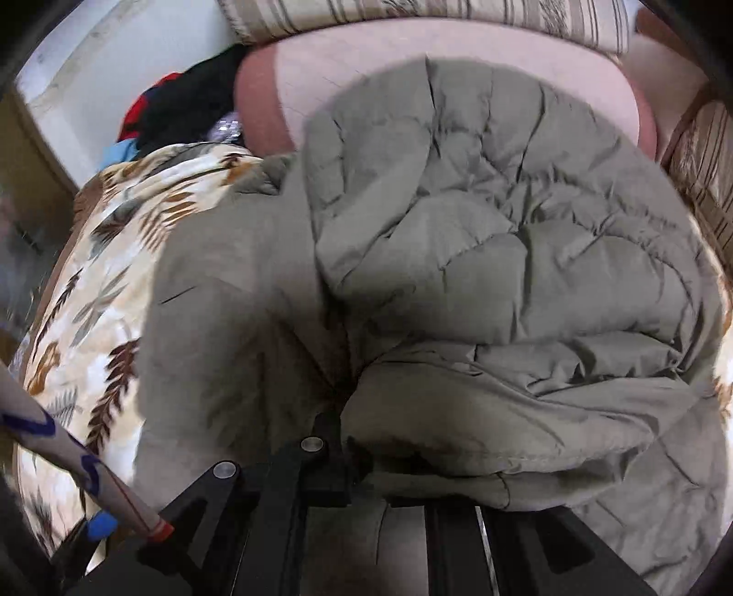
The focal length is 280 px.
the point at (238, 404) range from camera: 5 inches
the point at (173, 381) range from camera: 5 inches
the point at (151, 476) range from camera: 5 inches
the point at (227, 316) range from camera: 6 inches
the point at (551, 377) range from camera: 4 inches
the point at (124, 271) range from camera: 11 inches
